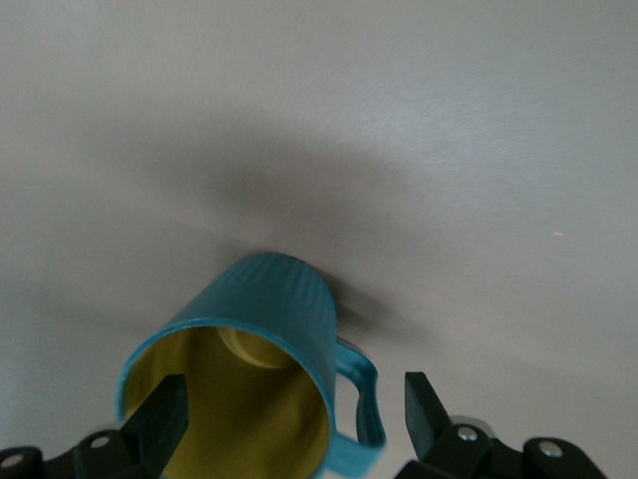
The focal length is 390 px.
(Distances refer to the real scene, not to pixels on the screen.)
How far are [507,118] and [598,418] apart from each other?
178 millimetres

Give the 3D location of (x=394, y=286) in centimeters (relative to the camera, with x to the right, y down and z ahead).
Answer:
(3.9, 2.5, 20.9)

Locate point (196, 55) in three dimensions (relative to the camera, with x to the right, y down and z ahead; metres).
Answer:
(-0.062, -0.092, 0.189)

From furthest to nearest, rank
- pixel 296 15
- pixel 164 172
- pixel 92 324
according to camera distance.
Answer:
pixel 92 324, pixel 164 172, pixel 296 15

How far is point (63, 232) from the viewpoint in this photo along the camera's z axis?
21.6cm

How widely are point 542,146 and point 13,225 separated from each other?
287 mm

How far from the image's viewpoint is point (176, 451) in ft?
0.53

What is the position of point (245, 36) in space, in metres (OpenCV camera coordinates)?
(-0.037, -0.099, 0.186)

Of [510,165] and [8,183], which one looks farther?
[8,183]

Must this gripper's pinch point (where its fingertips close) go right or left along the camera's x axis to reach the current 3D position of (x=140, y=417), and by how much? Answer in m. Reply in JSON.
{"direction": "left", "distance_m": 0.046}

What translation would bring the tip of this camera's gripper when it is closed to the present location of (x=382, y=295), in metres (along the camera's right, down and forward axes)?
(0.044, -0.030, 0.047)

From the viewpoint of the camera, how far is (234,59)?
188 mm

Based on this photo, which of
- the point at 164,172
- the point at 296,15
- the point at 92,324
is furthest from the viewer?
the point at 92,324

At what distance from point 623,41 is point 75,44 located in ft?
0.86

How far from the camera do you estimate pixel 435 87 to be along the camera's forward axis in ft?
0.61

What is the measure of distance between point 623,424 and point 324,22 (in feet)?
0.89

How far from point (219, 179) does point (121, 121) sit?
0.194 feet

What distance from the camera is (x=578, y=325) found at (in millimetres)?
207

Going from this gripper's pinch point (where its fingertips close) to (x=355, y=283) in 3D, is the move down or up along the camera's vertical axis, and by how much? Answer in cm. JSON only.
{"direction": "up", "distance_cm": 3.6}

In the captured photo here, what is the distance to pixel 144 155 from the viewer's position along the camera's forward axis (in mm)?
202

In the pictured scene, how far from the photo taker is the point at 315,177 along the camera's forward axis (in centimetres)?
19.9

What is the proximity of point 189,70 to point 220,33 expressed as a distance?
2.3 centimetres

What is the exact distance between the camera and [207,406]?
7.37 inches

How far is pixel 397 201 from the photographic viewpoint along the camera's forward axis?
0.651ft

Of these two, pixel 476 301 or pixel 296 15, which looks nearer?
pixel 296 15

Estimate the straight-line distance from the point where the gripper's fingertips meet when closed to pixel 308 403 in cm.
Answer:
3.4
